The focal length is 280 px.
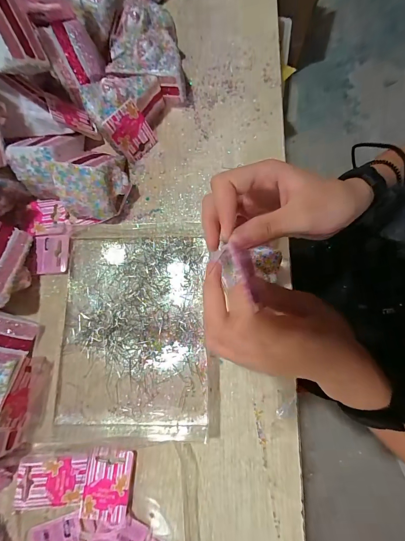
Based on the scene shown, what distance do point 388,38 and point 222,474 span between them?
174.6 cm

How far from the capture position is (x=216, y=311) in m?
0.189

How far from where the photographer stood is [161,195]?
34.7 centimetres

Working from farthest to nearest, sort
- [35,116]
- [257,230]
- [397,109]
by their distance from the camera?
[397,109]
[35,116]
[257,230]

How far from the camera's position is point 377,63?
3.730 ft

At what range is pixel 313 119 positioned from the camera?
43.07 inches

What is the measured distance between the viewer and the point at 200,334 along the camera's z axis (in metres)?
0.305

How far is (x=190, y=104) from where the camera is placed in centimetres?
36.6

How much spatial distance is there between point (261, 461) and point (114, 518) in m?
0.146

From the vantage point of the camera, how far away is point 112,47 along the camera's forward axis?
333 mm

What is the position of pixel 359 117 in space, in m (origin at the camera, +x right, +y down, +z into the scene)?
(0.647, -0.628, 1.101)

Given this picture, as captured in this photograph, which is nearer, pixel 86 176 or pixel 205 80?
pixel 86 176

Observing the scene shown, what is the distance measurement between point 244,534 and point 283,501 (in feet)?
0.156

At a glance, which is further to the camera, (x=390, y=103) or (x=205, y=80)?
(x=390, y=103)

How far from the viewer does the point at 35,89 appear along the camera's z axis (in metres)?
0.333

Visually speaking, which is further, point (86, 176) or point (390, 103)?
point (390, 103)

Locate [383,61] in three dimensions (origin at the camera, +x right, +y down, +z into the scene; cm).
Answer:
(77.9, -89.9, 114.1)

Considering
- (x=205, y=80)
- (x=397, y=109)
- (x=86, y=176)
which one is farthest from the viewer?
(x=397, y=109)

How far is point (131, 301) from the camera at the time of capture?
32.2 cm

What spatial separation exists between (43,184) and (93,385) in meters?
0.227

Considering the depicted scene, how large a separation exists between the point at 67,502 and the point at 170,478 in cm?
9.7

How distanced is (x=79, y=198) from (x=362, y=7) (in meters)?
1.569

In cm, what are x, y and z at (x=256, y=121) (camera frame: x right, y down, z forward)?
(7.0, -19.0, 35.3)
